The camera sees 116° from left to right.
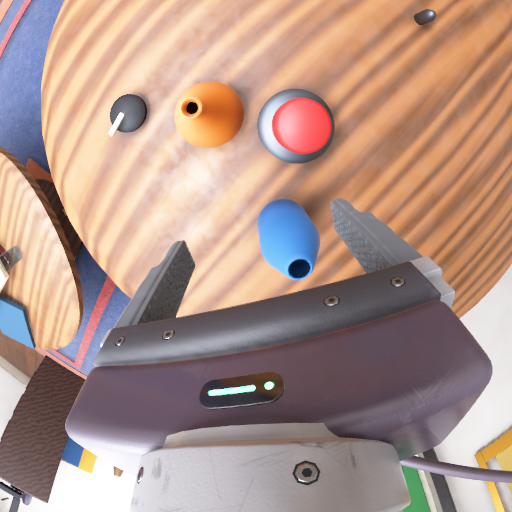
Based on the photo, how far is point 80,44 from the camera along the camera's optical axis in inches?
8.55

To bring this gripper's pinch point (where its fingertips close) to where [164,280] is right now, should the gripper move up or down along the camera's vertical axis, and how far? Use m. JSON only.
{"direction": "down", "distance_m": 0.030}

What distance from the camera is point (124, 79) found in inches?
10.22

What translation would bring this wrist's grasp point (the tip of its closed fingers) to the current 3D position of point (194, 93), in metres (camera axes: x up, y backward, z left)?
(0.151, -0.033, 0.066)

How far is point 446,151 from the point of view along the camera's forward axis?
0.32m

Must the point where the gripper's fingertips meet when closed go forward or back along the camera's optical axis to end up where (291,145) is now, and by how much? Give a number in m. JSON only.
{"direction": "forward", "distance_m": 0.086}

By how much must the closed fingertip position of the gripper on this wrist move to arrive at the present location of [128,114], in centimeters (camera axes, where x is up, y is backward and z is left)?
(17.3, -8.6, 17.3)

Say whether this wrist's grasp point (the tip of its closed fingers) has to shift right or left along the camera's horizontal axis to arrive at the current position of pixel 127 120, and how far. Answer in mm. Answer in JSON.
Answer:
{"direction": "left", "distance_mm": 175}

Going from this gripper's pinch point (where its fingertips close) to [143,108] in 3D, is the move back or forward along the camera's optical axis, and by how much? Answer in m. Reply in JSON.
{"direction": "forward", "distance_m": 0.090}

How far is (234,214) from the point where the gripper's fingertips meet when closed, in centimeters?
19.1

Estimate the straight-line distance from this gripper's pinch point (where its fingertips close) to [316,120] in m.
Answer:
0.17

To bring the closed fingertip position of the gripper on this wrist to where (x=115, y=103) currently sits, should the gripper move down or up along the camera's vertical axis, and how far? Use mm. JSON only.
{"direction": "up", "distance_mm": 191}

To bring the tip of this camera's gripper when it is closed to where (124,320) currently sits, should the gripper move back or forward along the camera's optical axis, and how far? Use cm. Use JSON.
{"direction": "back", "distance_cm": 7.8}

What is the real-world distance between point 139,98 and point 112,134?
0.199 ft

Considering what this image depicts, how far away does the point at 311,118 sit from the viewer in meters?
0.25

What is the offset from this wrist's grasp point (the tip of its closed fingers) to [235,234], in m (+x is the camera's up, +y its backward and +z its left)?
(0.017, -0.198, 0.034)

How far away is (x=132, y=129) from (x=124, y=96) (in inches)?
1.99

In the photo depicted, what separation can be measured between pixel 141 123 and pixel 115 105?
0.05 metres

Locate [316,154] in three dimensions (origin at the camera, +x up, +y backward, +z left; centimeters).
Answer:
(13.6, -31.3, -8.1)

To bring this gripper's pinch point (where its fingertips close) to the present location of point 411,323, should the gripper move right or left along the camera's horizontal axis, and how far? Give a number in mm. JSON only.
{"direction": "right", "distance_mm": 34}
